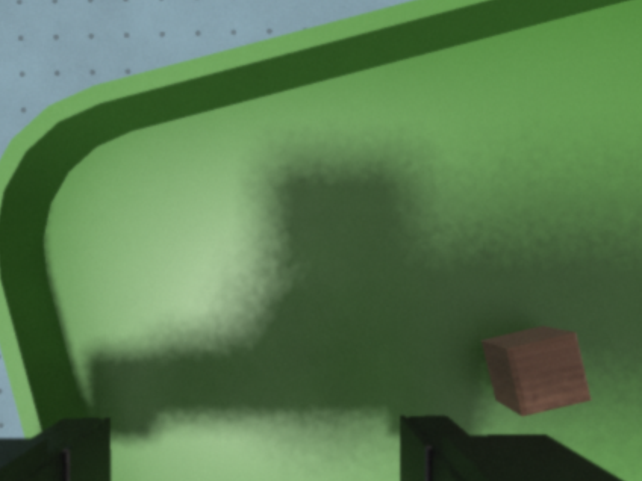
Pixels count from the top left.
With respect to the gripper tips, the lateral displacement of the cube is 8.6 centimeters right.
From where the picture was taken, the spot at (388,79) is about 16.1 centimeters away.
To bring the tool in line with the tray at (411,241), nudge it right.
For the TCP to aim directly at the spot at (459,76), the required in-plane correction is 6.9 centimeters right and 12.1 centimeters up.
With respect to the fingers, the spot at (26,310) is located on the left.
